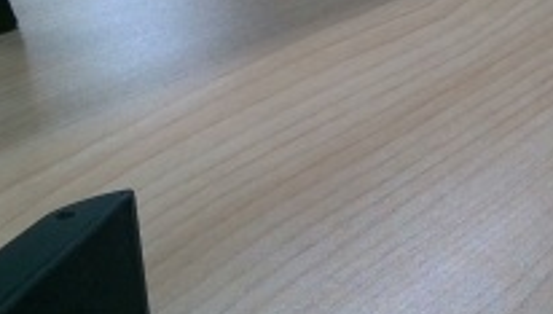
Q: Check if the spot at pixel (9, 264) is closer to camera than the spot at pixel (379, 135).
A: yes
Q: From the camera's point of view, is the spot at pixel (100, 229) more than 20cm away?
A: no
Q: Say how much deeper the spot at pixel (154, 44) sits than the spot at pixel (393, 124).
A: 3.2cm
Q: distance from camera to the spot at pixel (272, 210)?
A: 16.6cm
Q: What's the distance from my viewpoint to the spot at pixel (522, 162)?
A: 17.2cm
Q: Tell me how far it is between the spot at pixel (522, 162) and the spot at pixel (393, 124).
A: 4.2cm
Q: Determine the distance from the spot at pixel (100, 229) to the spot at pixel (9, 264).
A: 1.3cm
